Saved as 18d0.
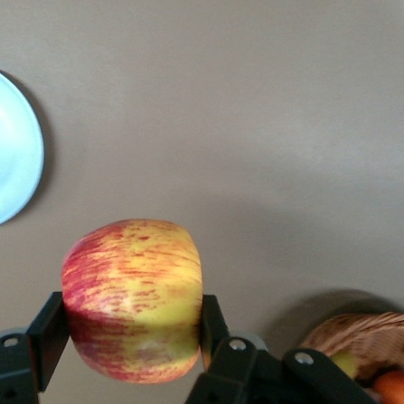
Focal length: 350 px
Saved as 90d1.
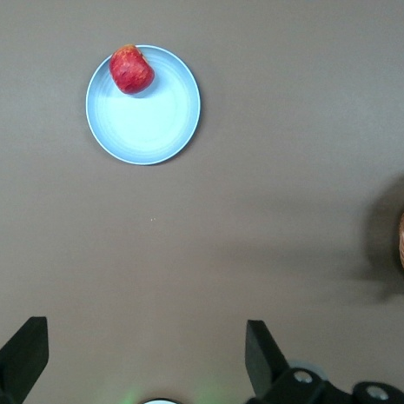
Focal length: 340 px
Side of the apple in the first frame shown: left.
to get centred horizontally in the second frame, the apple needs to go right.
